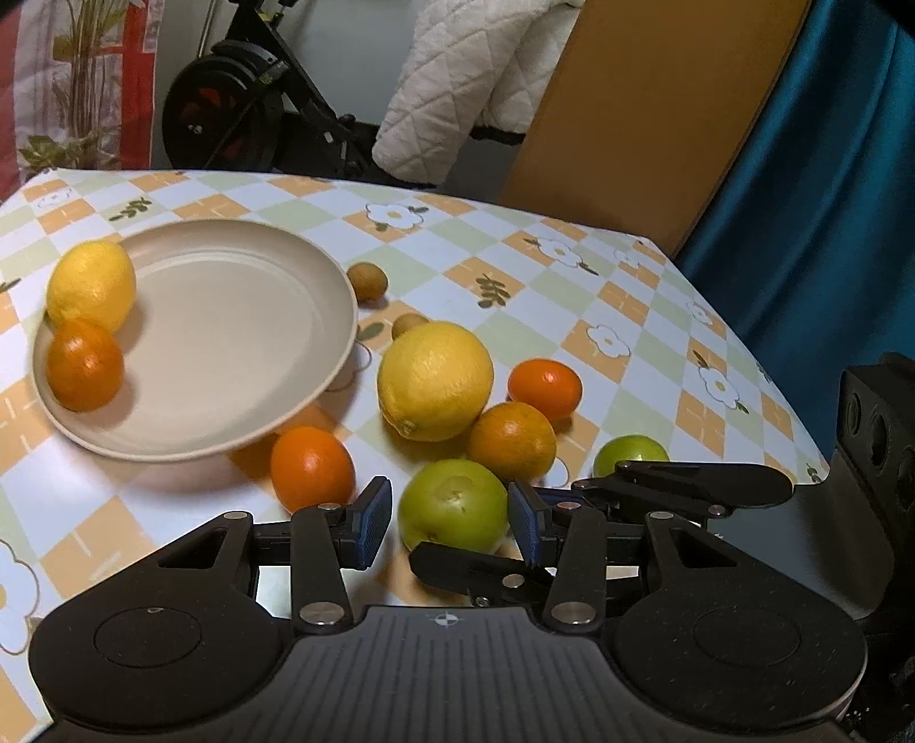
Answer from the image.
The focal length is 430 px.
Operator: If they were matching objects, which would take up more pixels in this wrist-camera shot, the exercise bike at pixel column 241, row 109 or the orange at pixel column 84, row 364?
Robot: the orange
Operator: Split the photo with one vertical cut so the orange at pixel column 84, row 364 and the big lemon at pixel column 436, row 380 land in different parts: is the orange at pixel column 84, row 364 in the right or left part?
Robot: left
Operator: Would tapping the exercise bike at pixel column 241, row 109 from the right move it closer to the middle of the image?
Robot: no
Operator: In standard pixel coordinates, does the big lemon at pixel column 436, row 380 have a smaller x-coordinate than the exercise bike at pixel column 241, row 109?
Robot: no
